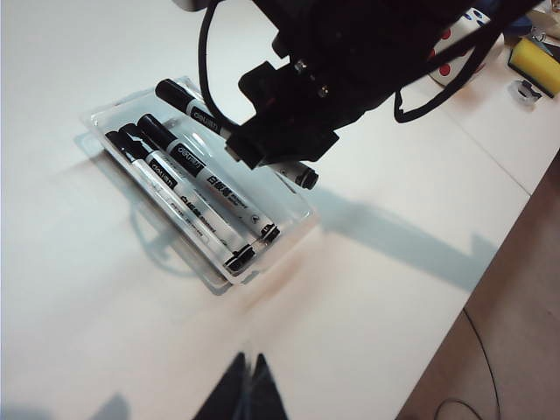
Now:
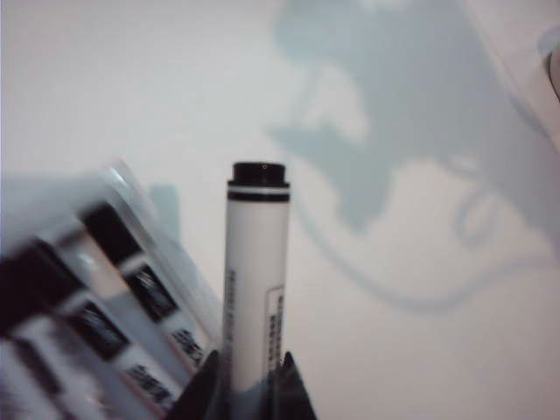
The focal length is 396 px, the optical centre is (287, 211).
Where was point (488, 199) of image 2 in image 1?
[398, 128]
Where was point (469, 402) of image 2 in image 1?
[412, 230]
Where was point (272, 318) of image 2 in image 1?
moved
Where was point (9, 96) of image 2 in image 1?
[117, 67]
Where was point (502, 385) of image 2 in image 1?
[433, 224]
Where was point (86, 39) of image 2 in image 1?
[151, 46]
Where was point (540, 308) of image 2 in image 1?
[448, 186]
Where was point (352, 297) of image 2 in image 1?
[323, 170]
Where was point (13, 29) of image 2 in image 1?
[113, 40]
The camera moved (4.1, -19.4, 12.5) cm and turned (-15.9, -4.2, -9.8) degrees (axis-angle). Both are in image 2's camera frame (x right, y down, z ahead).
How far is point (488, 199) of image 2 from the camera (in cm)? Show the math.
In image 1: (398, 128)
Lens distortion: small
Without the rotation = (398, 128) rotated by (15.9, 4.2, 9.8) degrees = (467, 26)
Disparity in y = 26 - 199 = -173 px
Pixels from centre = 26 - 211 = -185 px
Depth = (focal length · move down - pixels from centre · move ahead) / disparity = (396 · (-19.4) - (-185) · 12.5) / (-173) = (-7682.4 - (-2312.5)) / (-173) = -5369.9 / (-173) = 31.0 cm
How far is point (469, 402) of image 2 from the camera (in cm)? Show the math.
In image 1: (412, 230)
Lens distortion: small
Without the rotation = (412, 230) rotated by (15.9, 4.2, 9.8) degrees = (452, 143)
Disparity in y = 143 - 402 = -259 px
Pixels from centre = 143 - 211 = -68 px
Depth = (focal length · move down - pixels from centre · move ahead) / disparity = (396 · (-19.4) - (-68) · 12.5) / (-259) = (-7682.4 - (-850)) / (-259) = -6832.4 / (-259) = 26.4 cm
